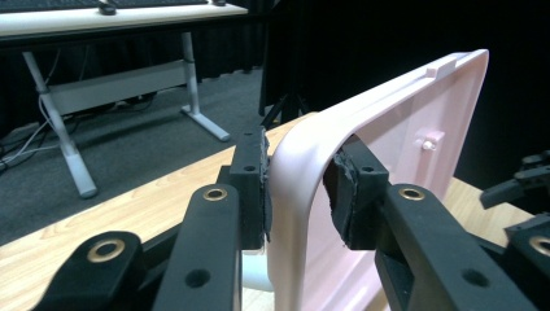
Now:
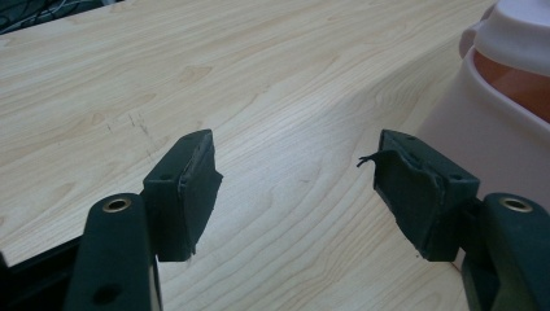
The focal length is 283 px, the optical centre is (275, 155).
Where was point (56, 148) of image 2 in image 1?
out of view
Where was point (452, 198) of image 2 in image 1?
on the gripper
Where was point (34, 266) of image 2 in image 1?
on the gripper
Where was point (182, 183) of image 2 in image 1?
on the gripper
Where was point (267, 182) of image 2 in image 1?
out of view
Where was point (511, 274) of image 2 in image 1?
on the gripper
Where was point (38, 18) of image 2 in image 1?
out of view
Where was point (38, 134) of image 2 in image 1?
out of view
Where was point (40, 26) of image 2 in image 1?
out of view
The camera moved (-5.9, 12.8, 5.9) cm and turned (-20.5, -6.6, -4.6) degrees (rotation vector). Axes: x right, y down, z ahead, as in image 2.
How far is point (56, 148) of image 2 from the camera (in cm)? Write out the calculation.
Match in image 1: out of view, so can't triangulate
Depth by eye ≈ 24.5 cm
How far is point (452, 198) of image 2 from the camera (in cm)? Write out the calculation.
Match in image 1: it moves with the camera, so can't triangulate
Depth by eye ≈ 7.3 cm
